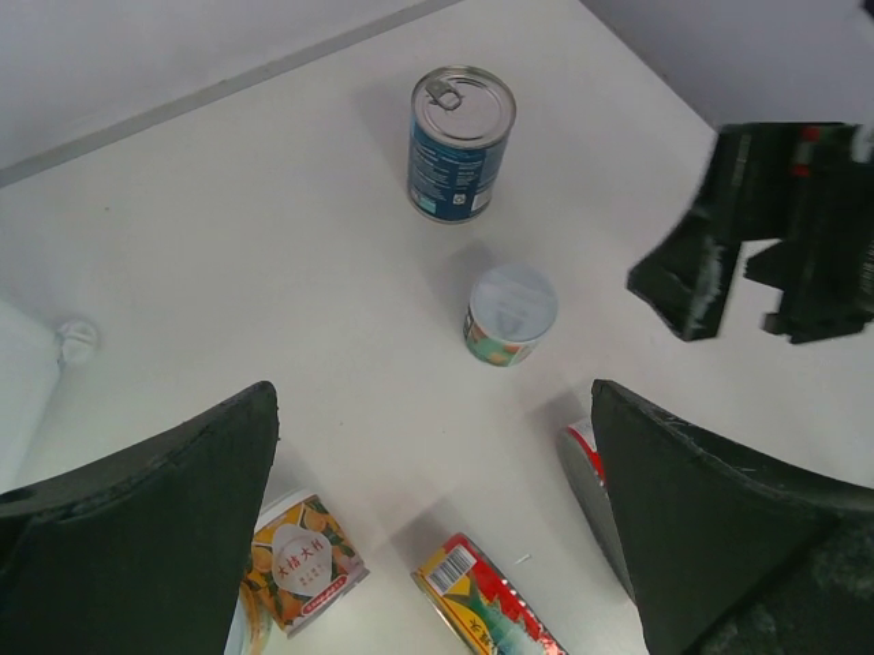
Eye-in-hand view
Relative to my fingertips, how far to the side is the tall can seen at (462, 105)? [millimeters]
right by 21 millimeters
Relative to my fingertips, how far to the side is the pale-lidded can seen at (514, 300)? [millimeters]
right by 59 millimeters
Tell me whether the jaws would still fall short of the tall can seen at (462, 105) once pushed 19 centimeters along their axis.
yes
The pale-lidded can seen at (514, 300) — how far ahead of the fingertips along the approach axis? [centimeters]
19.7 centimeters
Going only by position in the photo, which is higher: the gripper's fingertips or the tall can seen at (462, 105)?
the tall can seen at (462, 105)
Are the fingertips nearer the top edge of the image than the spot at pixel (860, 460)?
yes
